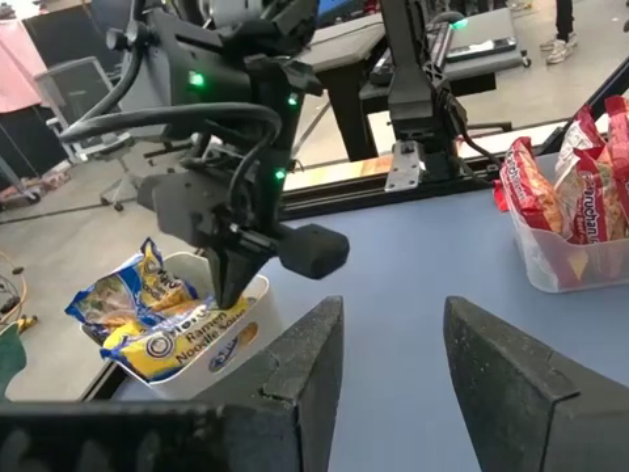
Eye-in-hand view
> whether the point at 29,272 is farther from the viewer than the point at 67,41
no
> which is nearer, the point at 47,239 or the point at 531,234
the point at 531,234
> Is the point at 285,20 nearer than 50 centimetres to the camera or not?
yes
> checking depth order, the point at 258,41 or the point at 581,373 nearer the camera?
the point at 581,373
> Tell me how far it is between the point at 47,239 and the point at 67,41. I need it in cm.
186.7 centimetres
